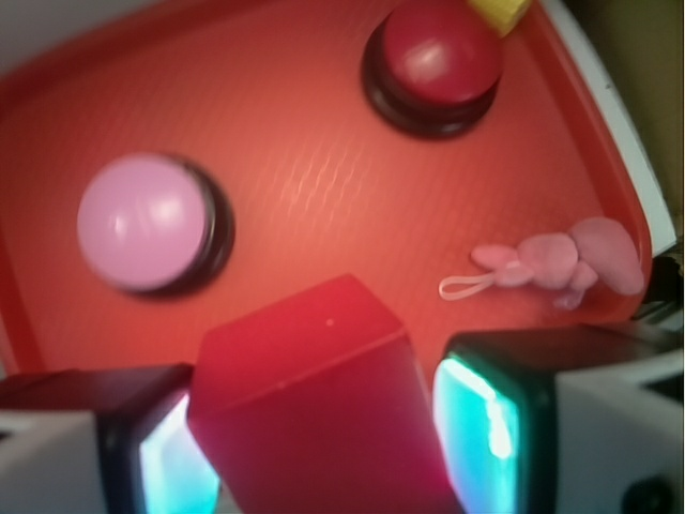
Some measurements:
### What's the grasp width for the pink button at <143, 209>? (in centimeters) Round it. Format: JSON
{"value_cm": 7}

### Estimate how far the pink button at <143, 209> lies from the pink plush toy at <567, 262> in the physical scene. (in centimeters) Round it. Format: JSON
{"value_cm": 23}

### Camera distance of the red tray at <241, 86>? (in centimeters) Round it. Format: JSON
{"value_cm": 22}

